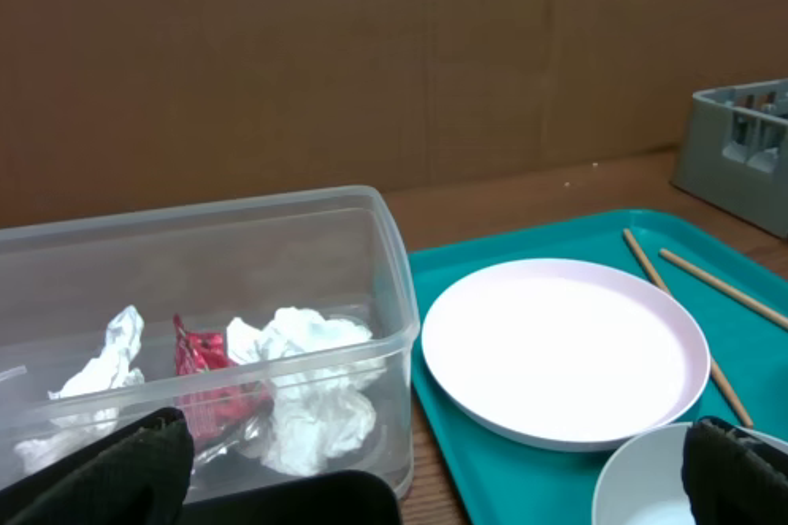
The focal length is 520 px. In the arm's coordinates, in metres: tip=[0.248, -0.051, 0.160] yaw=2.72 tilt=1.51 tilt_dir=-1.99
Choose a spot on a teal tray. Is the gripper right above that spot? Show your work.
Teal tray: pixel (525, 486)
Going straight down, the gripper lands: below the picture
Offset right in the picture ≈ 0.040 m
Offset up in the picture ≈ 0.110 m
Picture right, in the arm's axes = (cos(yaw), sin(yaw)) = (cos(2.72), sin(2.72)) = (-0.912, 0.409)
Picture up, in the arm's axes = (-sin(yaw), cos(yaw)) = (-0.409, -0.912)
Move = offset right × picture right + offset up × picture up = 0.040 × (-0.912, 0.409) + 0.110 × (-0.409, -0.912) = (-0.081, -0.084) m
New position = tip + move = (0.248, -0.051) + (-0.081, -0.084) = (0.167, -0.135) m
Distance to move = √((-0.081)² + (-0.084)²) = 0.117 m
Lined up (within 0.02 m)? 0.117 ≥ 0.02, so no
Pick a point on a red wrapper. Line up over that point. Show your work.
Red wrapper: pixel (222, 406)
Going straight down, the gripper lands: below the picture
Offset right in the picture ≈ -0.096 m
Offset up in the picture ≈ 0.094 m
Picture right, in the arm's axes = (cos(yaw), sin(yaw)) = (cos(2.72), sin(2.72)) = (-0.912, 0.409)
Picture up, in the arm's axes = (-sin(yaw), cos(yaw)) = (-0.409, -0.912)
Move = offset right × picture right + offset up × picture up = -0.096 × (-0.912, 0.409) + 0.094 × (-0.409, -0.912) = (0.049, -0.125) m
New position = tip + move = (0.248, -0.051) + (0.049, -0.125) = (0.297, -0.176) m
Distance to move = √(0.049² + (-0.125)²) = 0.134 m
Already lined up (within 0.02 m)? 0.134 ≥ 0.02, so no
